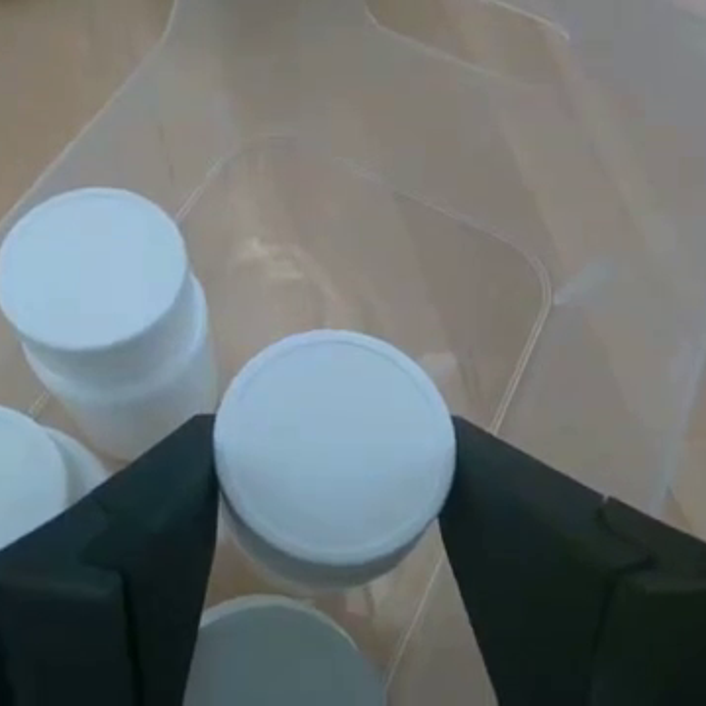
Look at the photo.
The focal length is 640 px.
Operator: What's the fingertip-to-target distance if the target is the held bottle at <332, 457>?
a) 1.6 centimetres
b) 3.3 centimetres
Robot: a) 1.6 centimetres
